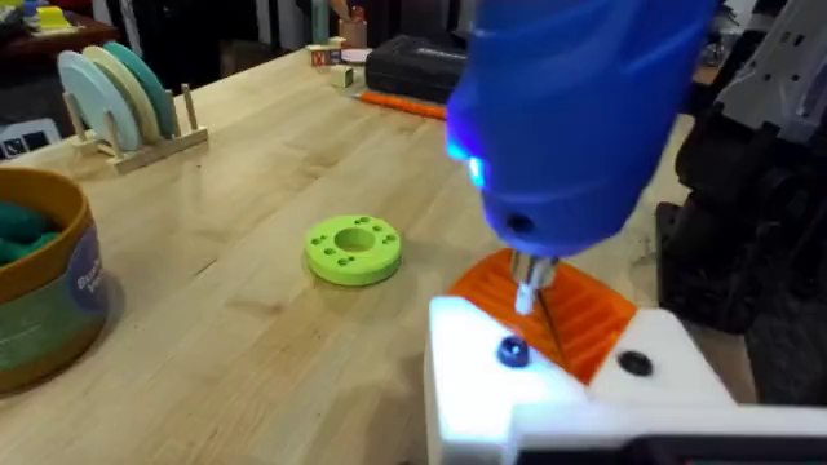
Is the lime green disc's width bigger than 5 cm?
yes
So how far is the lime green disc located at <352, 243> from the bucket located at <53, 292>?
approximately 23.1 cm
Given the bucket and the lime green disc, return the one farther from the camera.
the lime green disc
